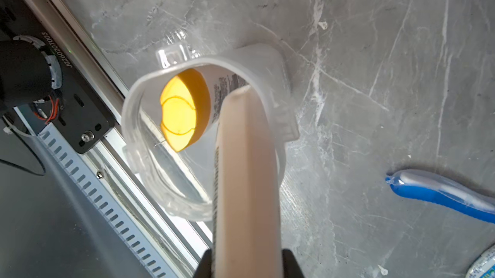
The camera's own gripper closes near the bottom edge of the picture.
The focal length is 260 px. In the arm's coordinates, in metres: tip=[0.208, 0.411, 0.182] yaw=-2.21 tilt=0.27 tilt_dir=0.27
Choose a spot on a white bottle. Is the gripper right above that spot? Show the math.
White bottle: at (247, 191)
Where the gripper would land: (287, 117)
Error right in the image ≈ 0.000 m
Error up in the image ≈ 0.032 m, after correcting for the viewing angle (in raw pixels, the point is below the landing spot)
Image right, in the arm's axes = (cos(yaw), sin(yaw)) = (cos(-2.21), sin(-2.21)) = (-0.597, -0.803)
Image up, in the arm's axes = (-sin(yaw), cos(yaw)) = (0.803, -0.597)
Move = error right × image right + error up × image up = 0.000 × (-0.597, -0.803) + 0.032 × (0.803, -0.597) = (0.026, -0.019) m
New position = tip + move = (0.208, 0.411) + (0.026, -0.019) = (0.234, 0.392) m
Length of the move = √(0.026² + (-0.019)²) = 0.032 m
Lined up (within 0.02 m)? 0.032 ≥ 0.02, so no
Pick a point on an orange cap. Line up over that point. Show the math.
Orange cap: at (182, 113)
Where the gripper would land: (287, 117)
Error right in the image ≈ -0.048 m
Error up in the image ≈ 0.036 m
Image right, in the arm's axes = (cos(yaw), sin(yaw)) = (cos(-2.21), sin(-2.21)) = (-0.597, -0.803)
Image up, in the arm's axes = (-sin(yaw), cos(yaw)) = (0.803, -0.597)
Move = error right × image right + error up × image up = -0.048 × (-0.597, -0.803) + 0.036 × (0.803, -0.597) = (0.058, 0.017) m
New position = tip + move = (0.208, 0.411) + (0.058, 0.017) = (0.266, 0.428) m
Length of the move = √(0.058² + 0.017²) = 0.060 m
Lined up to begin with (within 0.02 m)? 0.060 ≥ 0.02, so no
